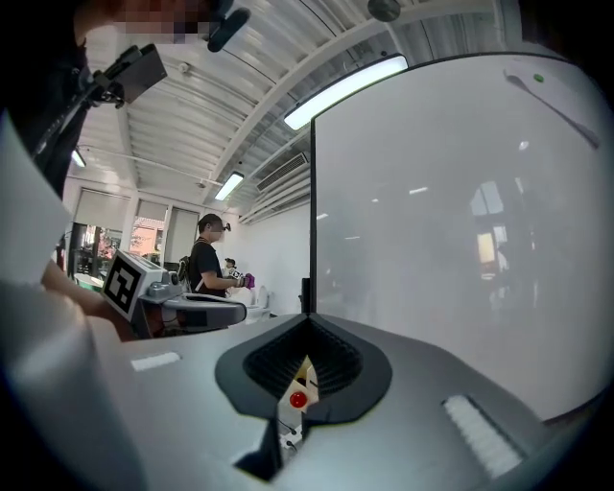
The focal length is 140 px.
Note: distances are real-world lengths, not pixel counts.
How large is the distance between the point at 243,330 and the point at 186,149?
286.8 cm

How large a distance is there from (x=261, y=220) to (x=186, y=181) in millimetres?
2038

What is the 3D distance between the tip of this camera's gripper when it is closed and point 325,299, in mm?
236

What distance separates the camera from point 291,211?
3052mm

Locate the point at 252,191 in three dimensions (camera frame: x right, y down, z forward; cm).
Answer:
(-123.9, -114.0, 301.6)

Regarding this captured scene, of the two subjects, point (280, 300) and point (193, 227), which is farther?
point (193, 227)

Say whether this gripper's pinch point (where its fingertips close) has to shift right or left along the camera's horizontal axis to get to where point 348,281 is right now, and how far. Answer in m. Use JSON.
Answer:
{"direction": "right", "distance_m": 0.092}

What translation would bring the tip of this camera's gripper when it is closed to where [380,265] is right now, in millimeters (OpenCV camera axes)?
(143, -10, 150)

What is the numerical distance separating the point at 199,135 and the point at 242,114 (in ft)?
2.490

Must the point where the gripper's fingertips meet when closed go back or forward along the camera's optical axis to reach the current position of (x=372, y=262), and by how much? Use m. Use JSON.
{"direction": "forward", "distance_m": 0.161}

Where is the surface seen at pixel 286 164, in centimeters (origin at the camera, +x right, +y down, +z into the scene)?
(-32.8, -116.0, 199.3)

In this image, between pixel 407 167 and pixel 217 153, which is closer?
pixel 407 167

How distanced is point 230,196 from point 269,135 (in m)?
2.052

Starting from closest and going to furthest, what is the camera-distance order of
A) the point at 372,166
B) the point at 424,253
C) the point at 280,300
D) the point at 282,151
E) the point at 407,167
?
the point at 424,253, the point at 407,167, the point at 372,166, the point at 282,151, the point at 280,300

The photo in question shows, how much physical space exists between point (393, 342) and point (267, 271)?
3425 mm

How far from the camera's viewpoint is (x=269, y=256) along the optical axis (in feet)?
10.848

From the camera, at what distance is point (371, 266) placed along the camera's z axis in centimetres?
26.7

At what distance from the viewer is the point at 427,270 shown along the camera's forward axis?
0.200 metres

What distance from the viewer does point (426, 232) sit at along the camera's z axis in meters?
0.208

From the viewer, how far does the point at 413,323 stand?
0.656 feet

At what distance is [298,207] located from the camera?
2.906 m

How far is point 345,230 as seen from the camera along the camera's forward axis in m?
0.315

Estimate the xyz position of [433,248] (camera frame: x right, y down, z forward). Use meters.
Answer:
(0.207, 0.011, 0.198)

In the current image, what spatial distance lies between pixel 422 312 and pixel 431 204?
0.607ft

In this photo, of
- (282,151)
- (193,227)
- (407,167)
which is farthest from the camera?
(193,227)

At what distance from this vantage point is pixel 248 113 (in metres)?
1.283

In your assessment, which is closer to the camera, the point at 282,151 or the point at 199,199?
the point at 282,151
